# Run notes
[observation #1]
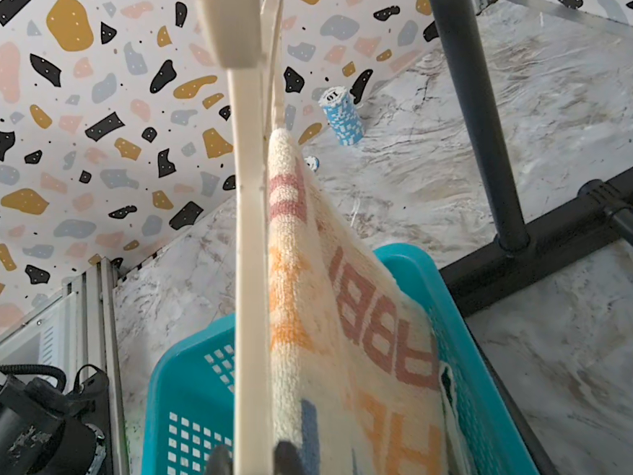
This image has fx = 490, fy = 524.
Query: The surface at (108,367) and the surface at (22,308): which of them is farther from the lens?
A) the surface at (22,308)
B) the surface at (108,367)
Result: A
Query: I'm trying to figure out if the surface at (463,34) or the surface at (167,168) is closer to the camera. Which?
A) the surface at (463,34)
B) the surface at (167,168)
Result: A
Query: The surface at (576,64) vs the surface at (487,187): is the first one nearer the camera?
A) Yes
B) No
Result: B
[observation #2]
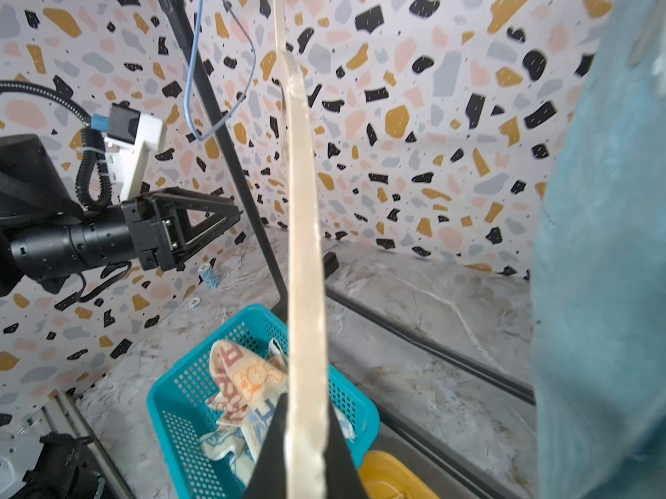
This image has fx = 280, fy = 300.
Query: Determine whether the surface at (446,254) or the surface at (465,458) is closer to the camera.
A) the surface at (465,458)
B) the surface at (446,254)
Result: A
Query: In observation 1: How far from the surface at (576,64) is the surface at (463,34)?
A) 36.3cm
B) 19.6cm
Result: A
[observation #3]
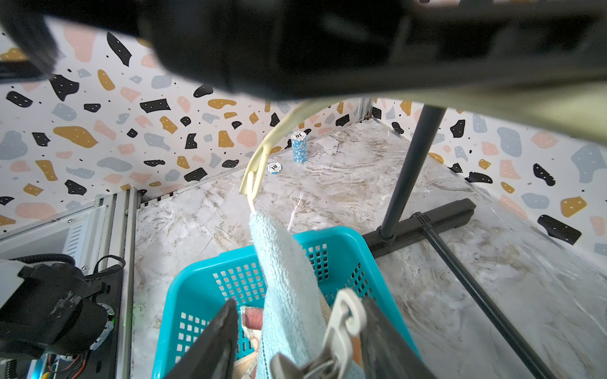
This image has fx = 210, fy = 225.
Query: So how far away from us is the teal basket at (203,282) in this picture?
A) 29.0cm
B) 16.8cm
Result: A
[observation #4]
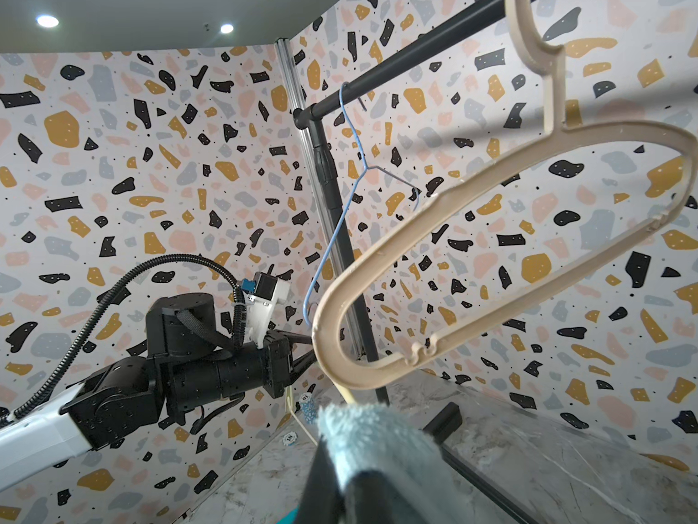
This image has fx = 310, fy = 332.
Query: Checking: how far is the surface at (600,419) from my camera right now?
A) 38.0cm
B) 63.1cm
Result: B
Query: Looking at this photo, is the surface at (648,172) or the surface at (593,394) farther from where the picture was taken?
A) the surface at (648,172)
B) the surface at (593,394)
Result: B
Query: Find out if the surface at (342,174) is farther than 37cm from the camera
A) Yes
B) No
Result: A
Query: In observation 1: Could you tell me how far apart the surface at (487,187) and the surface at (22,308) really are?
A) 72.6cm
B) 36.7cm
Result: A
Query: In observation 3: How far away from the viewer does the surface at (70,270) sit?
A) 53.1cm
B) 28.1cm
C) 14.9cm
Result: B
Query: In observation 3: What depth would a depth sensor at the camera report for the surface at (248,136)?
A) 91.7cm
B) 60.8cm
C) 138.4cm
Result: B
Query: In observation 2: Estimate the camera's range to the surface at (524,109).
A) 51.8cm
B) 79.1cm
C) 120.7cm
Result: A
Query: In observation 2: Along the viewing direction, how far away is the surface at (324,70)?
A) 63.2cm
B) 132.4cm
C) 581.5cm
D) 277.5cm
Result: A
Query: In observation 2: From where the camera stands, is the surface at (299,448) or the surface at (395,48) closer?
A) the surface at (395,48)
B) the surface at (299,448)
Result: B
